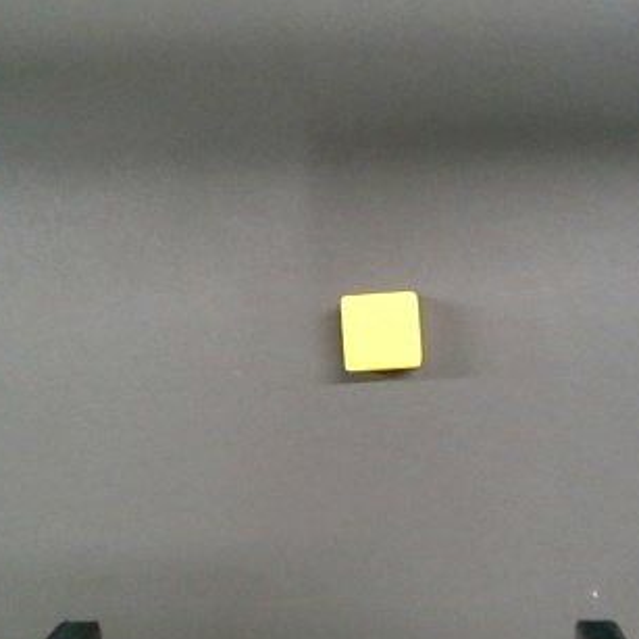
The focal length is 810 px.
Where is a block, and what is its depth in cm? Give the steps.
Position in the image: (381, 331)
Edges: (341, 335), (424, 330)
Apparent size = √((424 − 341)² + (335 − 330)²) = 83 px
Actual size ≈ 5.4 cm
Depth = focal length × actual size / apparent size = 810 × 5.4 / 83 = 52.7 cm
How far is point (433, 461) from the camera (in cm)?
57.3
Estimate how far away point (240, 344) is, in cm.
57.8
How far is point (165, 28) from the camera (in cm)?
57.4
